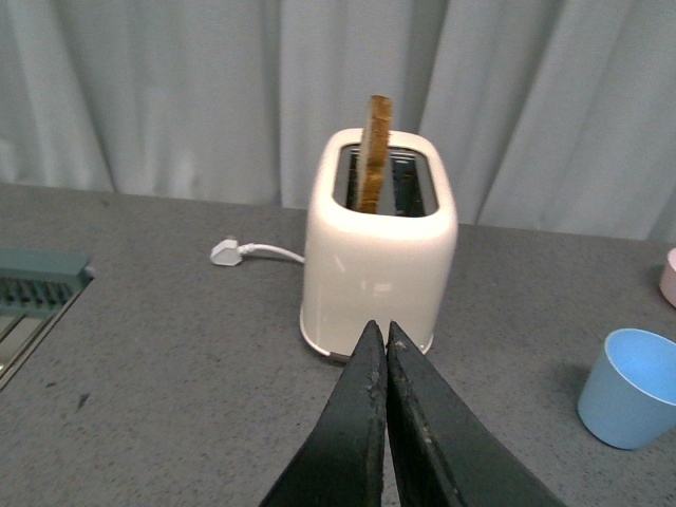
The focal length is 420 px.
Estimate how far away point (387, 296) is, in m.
0.356
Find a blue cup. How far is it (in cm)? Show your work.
Pixel: (627, 398)
Edges: (626, 329), (626, 448)
Apparent span = 448 - 329 = 119 px
True span ≈ 10.0 cm
Distance from the camera = focal length * true span / apparent span = 420 * 10.0 / 119 = 35.3 cm
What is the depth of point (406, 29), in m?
0.496
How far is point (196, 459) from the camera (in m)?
0.333
